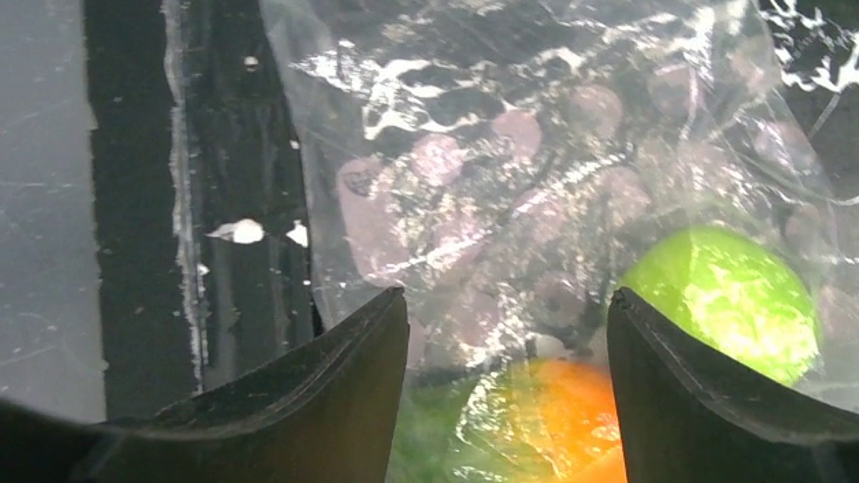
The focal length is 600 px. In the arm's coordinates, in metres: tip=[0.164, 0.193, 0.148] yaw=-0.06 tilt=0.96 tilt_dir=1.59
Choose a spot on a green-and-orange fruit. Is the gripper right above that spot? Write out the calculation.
Green-and-orange fruit: at (536, 428)
Spot straight below the gripper: (540, 286)
Error right in the picture ~ 0.000 m
Error up in the picture ~ -0.054 m
Picture right, in the arm's axes = (cos(yaw), sin(yaw)) = (cos(-0.06), sin(-0.06)) = (0.998, -0.060)
Picture up, in the arm's axes = (-sin(yaw), cos(yaw)) = (0.060, 0.998)
Move = error right * picture right + error up * picture up = 0.000 * (0.998, -0.060) + (-0.054) * (0.060, 0.998) = (-0.003, -0.054) m
Goal = tip + move = (0.164, 0.193) + (-0.003, -0.054) = (0.161, 0.139) m
Length of the move = sqrt((-0.003)**2 + (-0.054)**2) = 0.054 m
Lined up (within 0.02 m)? 0.054 >= 0.02, so no
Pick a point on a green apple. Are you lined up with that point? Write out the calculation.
Green apple: at (726, 300)
Spot straight below the gripper: (540, 286)
Error right in the picture ~ 0.068 m
Error up in the picture ~ -0.004 m
Picture right, in the arm's axes = (cos(yaw), sin(yaw)) = (cos(-0.06), sin(-0.06)) = (0.998, -0.060)
Picture up, in the arm's axes = (-sin(yaw), cos(yaw)) = (0.060, 0.998)
Move = error right * picture right + error up * picture up = 0.068 * (0.998, -0.060) + (-0.004) * (0.060, 0.998) = (0.068, -0.008) m
Goal = tip + move = (0.164, 0.193) + (0.068, -0.008) = (0.232, 0.185) m
Length of the move = sqrt(0.068**2 + (-0.008)**2) = 0.068 m
Lined up (within 0.02 m)? 0.068 >= 0.02, so no
